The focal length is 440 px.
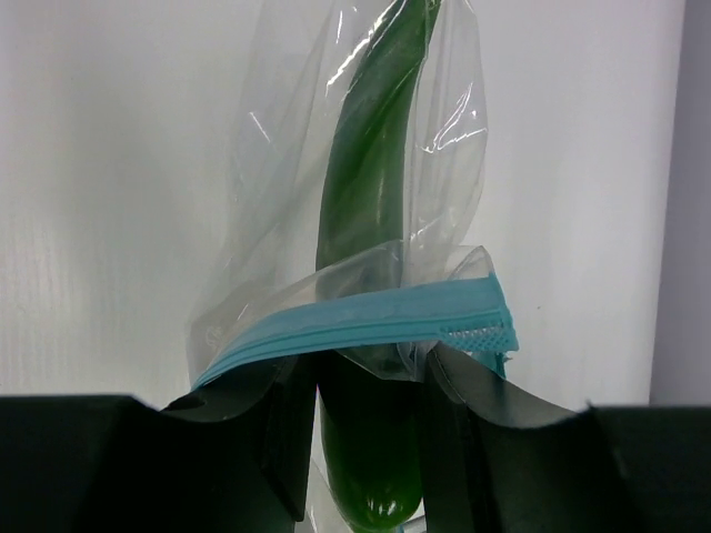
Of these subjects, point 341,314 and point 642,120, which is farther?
point 642,120

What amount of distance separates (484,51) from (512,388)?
0.340 metres

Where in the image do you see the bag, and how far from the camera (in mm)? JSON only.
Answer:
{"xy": [439, 100], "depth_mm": 331}

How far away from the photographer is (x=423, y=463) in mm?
112

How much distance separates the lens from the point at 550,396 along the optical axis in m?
0.442

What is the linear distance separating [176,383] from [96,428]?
0.233 m

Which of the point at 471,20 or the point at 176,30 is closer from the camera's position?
the point at 176,30

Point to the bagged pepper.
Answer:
(367, 189)

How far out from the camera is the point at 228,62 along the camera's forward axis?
24.5cm

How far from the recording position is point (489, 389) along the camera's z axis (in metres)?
0.082

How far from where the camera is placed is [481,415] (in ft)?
0.212

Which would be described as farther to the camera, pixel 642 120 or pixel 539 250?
pixel 642 120

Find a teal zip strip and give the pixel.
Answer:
(378, 317)

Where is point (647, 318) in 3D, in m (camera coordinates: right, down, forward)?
(0.361, 0.064, 0.542)

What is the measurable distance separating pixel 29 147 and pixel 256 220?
0.114 m

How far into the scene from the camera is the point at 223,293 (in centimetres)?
25.5

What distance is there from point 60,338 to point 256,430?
0.654 feet

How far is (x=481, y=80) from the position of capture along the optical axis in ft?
1.146

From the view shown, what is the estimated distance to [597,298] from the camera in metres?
0.473

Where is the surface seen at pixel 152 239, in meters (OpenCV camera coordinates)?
(-0.112, -0.015, 0.232)
